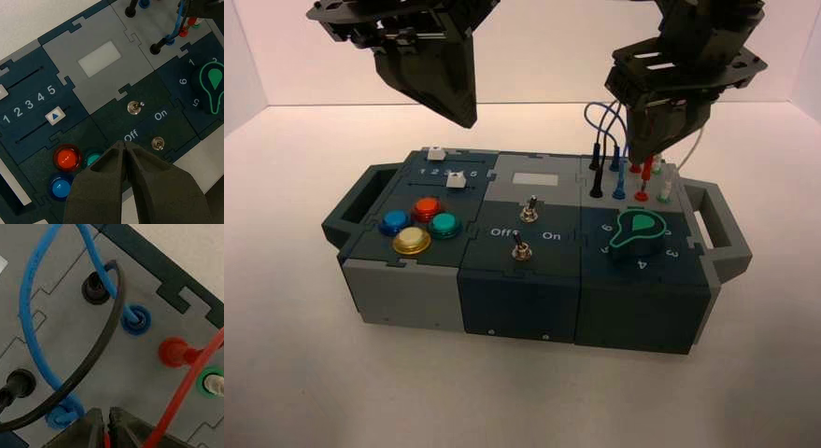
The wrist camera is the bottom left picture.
Which sits further from the lens, the surface at (x=211, y=260) or the surface at (x=20, y=274)?

surface at (x=211, y=260)

What's the distance from my viewpoint to the surface at (x=31, y=431) (centimeters)? Number only.

17.6

Quick one: depth of the surface at (x=21, y=389) (centimeters)? Number only.

16.3

What's the range from the camera to the surface at (x=28, y=392) (centimeters)? Number only.

17.1

How far is the surface at (x=21, y=389) to the surface at (x=211, y=260) (centimeters)? Number only.

16.2

